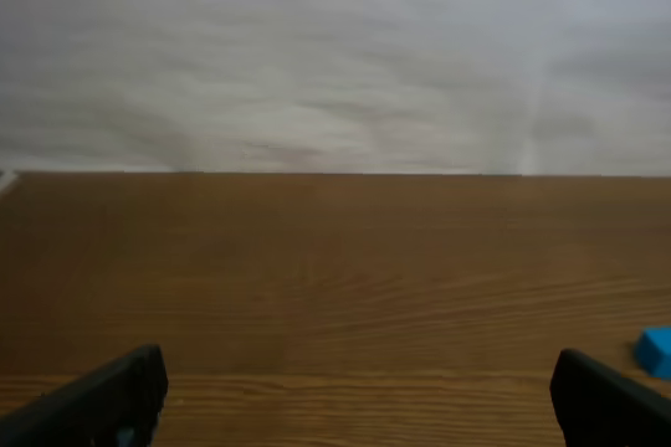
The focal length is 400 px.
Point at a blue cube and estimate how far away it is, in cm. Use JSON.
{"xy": [665, 353], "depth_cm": 29.4}
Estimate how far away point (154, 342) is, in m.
0.332
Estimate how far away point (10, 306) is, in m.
0.369
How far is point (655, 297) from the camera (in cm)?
38.2
